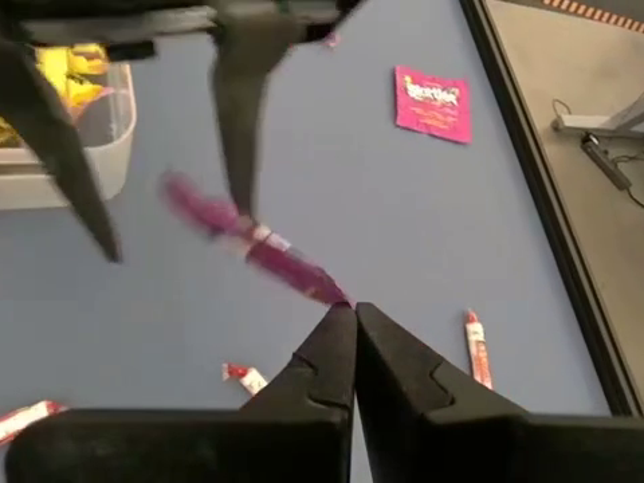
how far apart the surface at (586,161) and the surface at (103,219)
[centimetres]
Answer:
Approximately 226.6 cm.
Tell me how far it is between the surface at (566,330) and the surface at (44,252). [centimetres]
Answer:
Estimated: 43.4 cm.
closest to cam between the surface at (44,252) and the surface at (326,209)?
Answer:
It's the surface at (44,252).
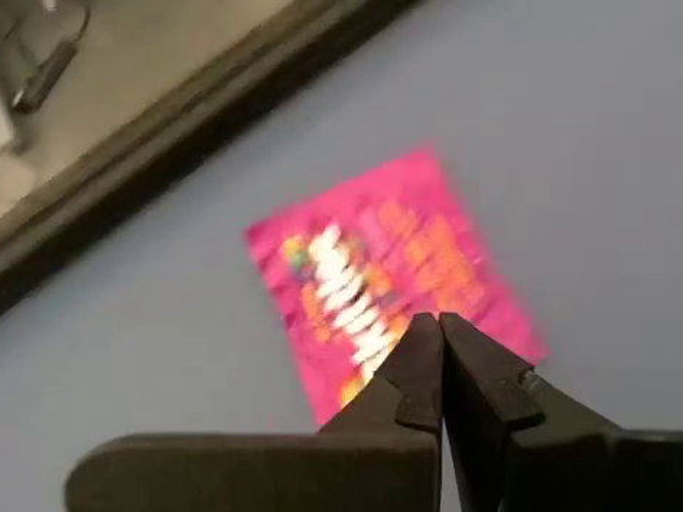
how far apart the magenta square packet at (381,279) and the surface at (465,293)
[centimetres]
Answer:
Approximately 2.8 cm.
Tell me how far it is between the surface at (172,172) and the surface at (62,286). [centimetres]
Answer:
Estimated: 6.3 cm.
closest to cam between the surface at (62,286) and the magenta square packet at (381,279)?
Answer:
It's the magenta square packet at (381,279).
